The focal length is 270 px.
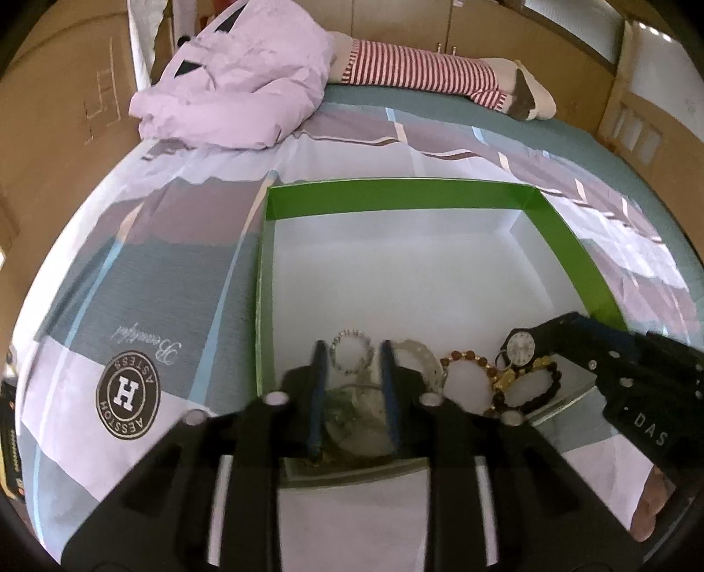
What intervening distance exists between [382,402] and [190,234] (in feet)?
0.875

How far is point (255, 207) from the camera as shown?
294 mm

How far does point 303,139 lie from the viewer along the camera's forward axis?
41.0cm

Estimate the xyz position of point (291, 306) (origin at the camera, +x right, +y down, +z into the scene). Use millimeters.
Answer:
(-50, 22, 222)

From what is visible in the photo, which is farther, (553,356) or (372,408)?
(553,356)

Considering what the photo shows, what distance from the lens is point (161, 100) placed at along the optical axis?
285mm

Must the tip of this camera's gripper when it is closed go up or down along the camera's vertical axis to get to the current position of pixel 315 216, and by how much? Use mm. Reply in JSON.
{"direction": "up", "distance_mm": 90}

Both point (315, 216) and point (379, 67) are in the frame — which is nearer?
point (315, 216)

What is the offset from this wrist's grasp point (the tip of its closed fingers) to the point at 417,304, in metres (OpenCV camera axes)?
(0.057, -0.013, 0.097)

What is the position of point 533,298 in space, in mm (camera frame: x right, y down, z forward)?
(191, 20, 237)

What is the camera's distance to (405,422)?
0.072 metres

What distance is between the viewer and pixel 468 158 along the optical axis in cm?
38.0

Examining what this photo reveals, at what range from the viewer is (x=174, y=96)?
0.295 m

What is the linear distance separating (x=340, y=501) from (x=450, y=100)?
95.4 cm

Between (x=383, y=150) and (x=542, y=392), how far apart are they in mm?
391

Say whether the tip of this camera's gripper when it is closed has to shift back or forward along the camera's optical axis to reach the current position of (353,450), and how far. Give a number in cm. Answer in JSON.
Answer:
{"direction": "forward", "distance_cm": 1.9}

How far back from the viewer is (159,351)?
18.5 centimetres

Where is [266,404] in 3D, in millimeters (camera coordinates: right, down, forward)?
(-26, 38, 74)

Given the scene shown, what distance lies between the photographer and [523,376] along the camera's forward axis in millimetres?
184

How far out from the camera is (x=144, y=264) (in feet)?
0.784

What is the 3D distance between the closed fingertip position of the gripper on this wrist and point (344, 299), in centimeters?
9.9

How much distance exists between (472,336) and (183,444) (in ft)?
0.712

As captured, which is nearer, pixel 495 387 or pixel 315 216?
pixel 495 387

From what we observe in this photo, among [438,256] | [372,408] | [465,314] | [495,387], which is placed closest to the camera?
[372,408]

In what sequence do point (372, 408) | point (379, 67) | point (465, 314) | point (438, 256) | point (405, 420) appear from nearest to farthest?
point (405, 420) < point (372, 408) < point (465, 314) < point (438, 256) < point (379, 67)

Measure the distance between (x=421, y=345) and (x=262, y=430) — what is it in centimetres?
13.6

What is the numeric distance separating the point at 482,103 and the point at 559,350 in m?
0.890
